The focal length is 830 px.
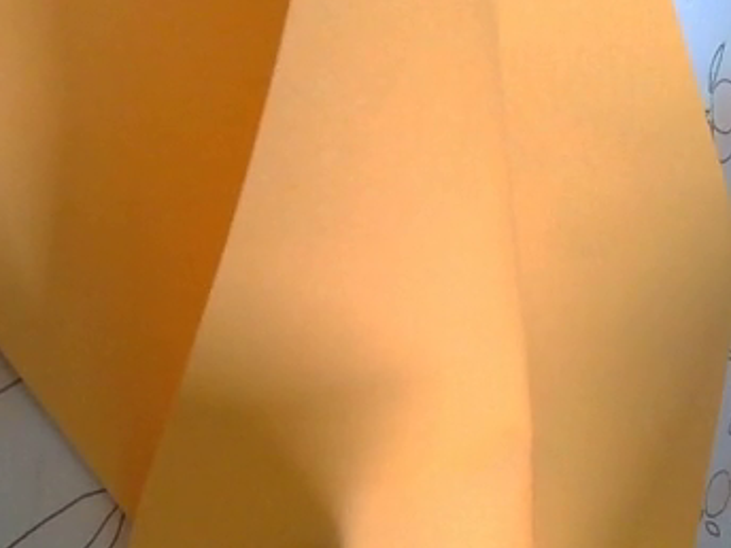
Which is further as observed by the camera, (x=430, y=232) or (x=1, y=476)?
(x=430, y=232)

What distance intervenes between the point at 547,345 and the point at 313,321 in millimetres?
39

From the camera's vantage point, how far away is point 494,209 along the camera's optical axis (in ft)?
0.328

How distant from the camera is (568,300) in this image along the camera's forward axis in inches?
4.44

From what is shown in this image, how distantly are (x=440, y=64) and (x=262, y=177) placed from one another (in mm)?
25

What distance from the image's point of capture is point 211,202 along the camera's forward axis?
77mm

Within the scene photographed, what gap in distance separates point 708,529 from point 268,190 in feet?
0.384

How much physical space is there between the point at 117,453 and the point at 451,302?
0.041 m

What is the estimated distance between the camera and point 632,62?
0.380 feet

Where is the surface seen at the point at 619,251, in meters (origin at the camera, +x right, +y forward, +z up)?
(0.036, 0.119, 0.003)

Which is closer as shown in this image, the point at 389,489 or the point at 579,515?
the point at 389,489

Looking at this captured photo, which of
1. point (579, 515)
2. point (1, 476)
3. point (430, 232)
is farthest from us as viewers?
point (579, 515)

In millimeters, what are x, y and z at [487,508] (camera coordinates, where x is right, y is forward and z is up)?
(16, 106, -30)

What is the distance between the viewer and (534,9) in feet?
0.337

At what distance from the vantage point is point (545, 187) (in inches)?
4.28

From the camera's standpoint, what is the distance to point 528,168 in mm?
106

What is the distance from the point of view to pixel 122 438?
0.249ft

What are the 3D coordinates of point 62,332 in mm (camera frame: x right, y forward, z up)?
(-27, 71, -5)

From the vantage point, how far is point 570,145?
0.363ft

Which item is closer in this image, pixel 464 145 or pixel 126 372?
pixel 126 372

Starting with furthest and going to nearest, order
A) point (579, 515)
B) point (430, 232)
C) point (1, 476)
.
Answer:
point (579, 515), point (430, 232), point (1, 476)
